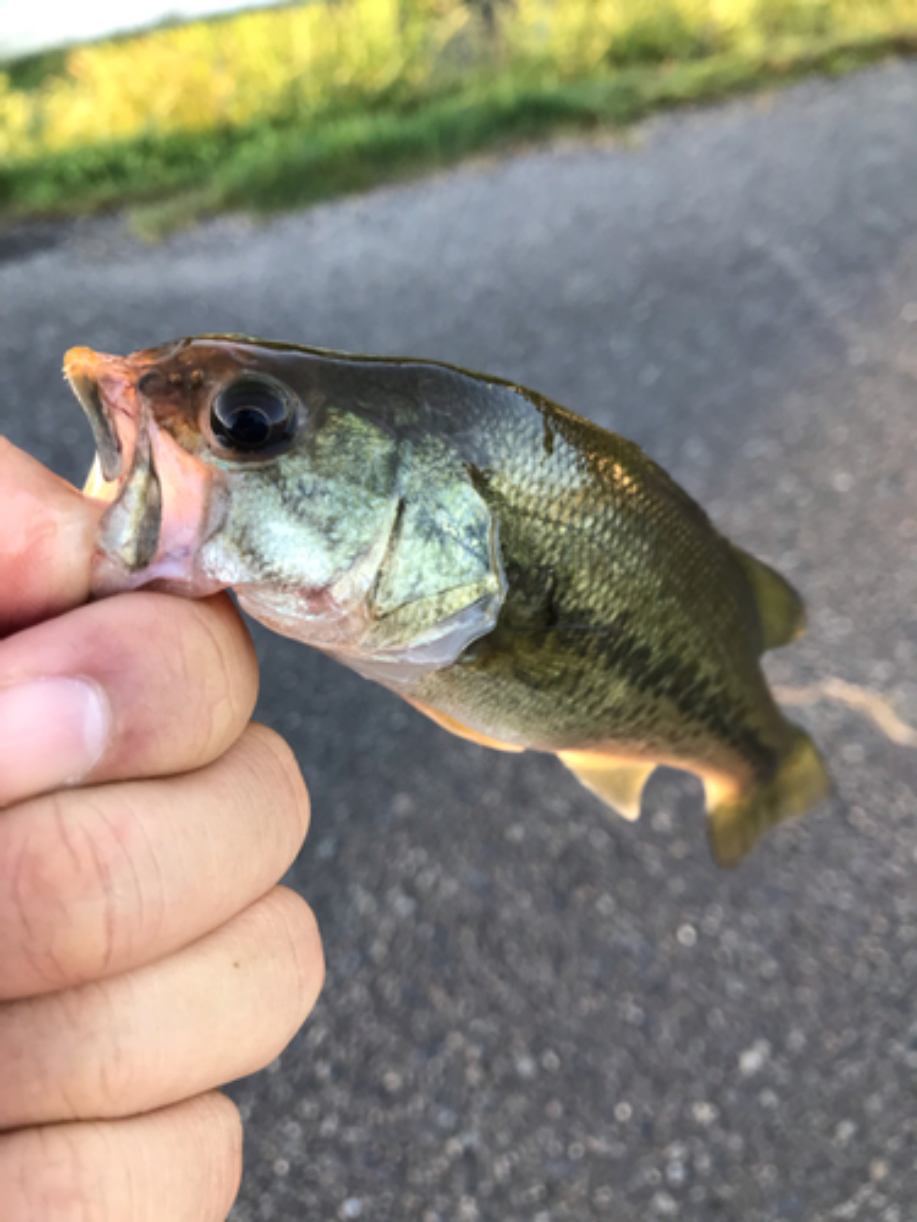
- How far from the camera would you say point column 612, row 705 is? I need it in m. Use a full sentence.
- The camera's distance to point column 612, row 705 comes out to 0.158 metres.
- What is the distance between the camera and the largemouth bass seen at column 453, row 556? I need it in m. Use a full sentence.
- The camera is separated from the largemouth bass seen at column 453, row 556 by 0.140 metres.
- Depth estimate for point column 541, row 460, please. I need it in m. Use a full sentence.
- Seen from the camera, point column 541, row 460 lies at a depth of 0.142 metres.
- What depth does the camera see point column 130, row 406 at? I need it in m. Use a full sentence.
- From where the picture was taken, point column 130, row 406 is about 0.123 metres away.
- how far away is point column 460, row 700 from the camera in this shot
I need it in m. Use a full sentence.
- From the lens, point column 460, row 700 is about 0.152 metres away.
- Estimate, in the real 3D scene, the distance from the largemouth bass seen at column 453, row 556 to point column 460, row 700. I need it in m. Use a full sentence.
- The largemouth bass seen at column 453, row 556 and point column 460, row 700 are 0.022 metres apart.
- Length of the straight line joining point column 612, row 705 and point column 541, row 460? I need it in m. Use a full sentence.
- The distance from point column 612, row 705 to point column 541, row 460 is 0.037 metres.
